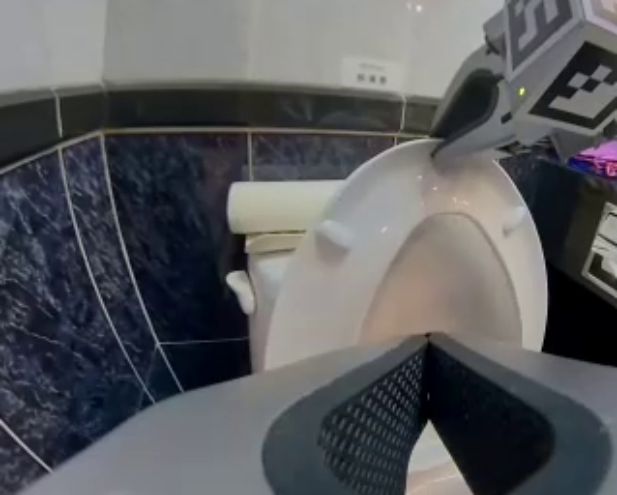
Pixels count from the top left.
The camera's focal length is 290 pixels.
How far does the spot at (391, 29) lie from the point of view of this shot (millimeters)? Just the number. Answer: 355
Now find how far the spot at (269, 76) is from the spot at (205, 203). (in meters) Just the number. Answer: 0.217
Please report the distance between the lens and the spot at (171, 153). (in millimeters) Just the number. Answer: 440
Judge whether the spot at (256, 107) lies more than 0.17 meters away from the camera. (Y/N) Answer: Y
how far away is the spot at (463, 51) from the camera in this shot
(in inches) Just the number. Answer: 14.5
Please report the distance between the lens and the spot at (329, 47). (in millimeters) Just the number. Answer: 370
